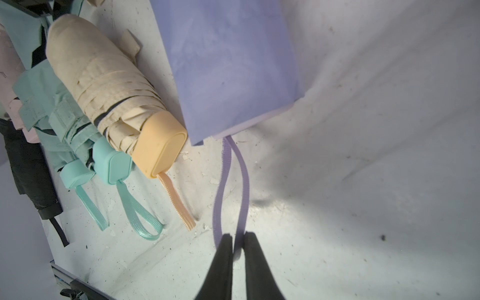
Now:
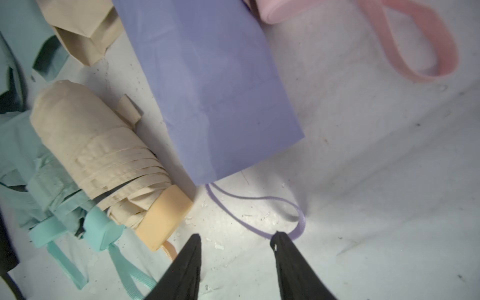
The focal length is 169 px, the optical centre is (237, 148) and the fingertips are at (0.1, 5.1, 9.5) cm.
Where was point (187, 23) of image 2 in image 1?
out of view
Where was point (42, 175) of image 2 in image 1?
[59, 109]
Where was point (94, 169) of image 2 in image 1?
[92, 89]
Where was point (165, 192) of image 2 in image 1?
[156, 113]
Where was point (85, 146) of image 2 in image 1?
[84, 68]
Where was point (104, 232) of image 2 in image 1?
[108, 161]
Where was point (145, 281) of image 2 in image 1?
[150, 220]
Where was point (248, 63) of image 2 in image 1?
out of view
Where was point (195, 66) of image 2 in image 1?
out of view
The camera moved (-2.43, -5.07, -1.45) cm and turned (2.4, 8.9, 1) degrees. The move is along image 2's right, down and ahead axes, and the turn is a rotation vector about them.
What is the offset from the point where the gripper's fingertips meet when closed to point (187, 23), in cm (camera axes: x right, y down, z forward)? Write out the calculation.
In image 1: out of view, so can't triangulate
Estimated depth: about 8.9 cm
Right of the camera: about -2.6 cm
Down from the camera: about -6.1 cm
Offset = (right, down, depth) - fingertips = (-2.6, -6.1, 8.9) - (0.1, 5.1, 9.5) = (-2.7, -11.2, -0.6) cm
Between the fingers? no
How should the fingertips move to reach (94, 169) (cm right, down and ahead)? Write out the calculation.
In image 1: (92, 89)
Lens distortion: small
With the camera's turn undone = (92, 89) rotated by (-2.4, -8.9, -1) degrees = (41, 91)
Parallax in y = 91 - 169 = -78 px
Pixels from centre = 91 - 148 = -57 px
Depth = (focal length * move down - pixels from centre * move ahead) / parallax = (169 * (-5.07) - (-57) * (-1.45)) / (-78) = (-856.83 - 82.65) / (-78) = -939.48 / (-78) = 12.0 cm
Right of the camera = (x - centre x) * depth / focal length = (94 - 237) * 12.0 / 169 = -10.2 cm
Down from the camera = (y - centre y) * depth / focal length = (169 - 148) * 12.0 / 169 = 1.5 cm
Offset = (right, down, depth) - fingertips = (-10.2, 1.5, 12.0) - (0.1, 5.1, 9.5) = (-10.3, -3.6, 2.5) cm
Between the fingers? no
